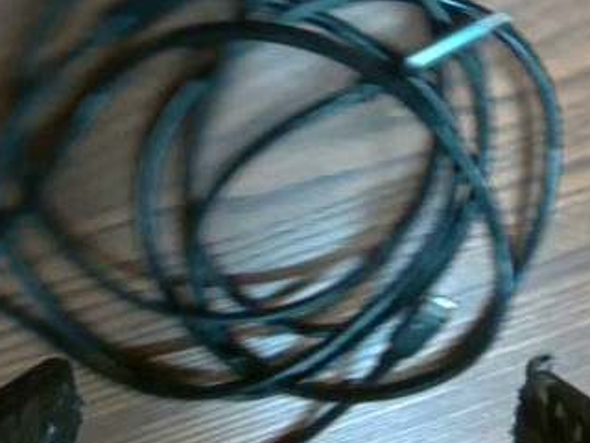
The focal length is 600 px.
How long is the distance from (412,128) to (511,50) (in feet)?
0.128

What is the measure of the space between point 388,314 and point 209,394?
0.070 meters

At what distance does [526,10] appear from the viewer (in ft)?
0.585

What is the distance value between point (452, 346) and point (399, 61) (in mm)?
110

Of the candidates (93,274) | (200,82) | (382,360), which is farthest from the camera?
(382,360)

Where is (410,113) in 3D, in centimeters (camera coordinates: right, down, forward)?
(3.6, -3.4, 18.7)

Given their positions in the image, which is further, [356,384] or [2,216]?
[356,384]

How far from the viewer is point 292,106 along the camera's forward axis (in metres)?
0.181

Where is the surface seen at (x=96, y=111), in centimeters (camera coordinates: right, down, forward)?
(-5.8, -3.2, 17.5)

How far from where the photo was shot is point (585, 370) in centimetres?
24.1

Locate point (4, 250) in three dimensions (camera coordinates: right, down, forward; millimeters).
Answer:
(-90, 9, 188)

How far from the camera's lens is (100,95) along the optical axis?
17.2cm

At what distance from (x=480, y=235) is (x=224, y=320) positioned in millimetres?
93

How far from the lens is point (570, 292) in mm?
224

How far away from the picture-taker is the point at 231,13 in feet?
0.551

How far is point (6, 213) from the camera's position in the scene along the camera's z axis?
18.3 centimetres

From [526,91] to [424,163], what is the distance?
0.040 metres

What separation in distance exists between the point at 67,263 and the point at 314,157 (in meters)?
0.086

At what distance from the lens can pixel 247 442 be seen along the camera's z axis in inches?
9.18

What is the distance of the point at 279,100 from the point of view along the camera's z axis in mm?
180

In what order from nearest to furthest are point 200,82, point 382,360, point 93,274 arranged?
point 200,82 → point 93,274 → point 382,360

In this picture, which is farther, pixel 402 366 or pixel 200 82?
pixel 402 366
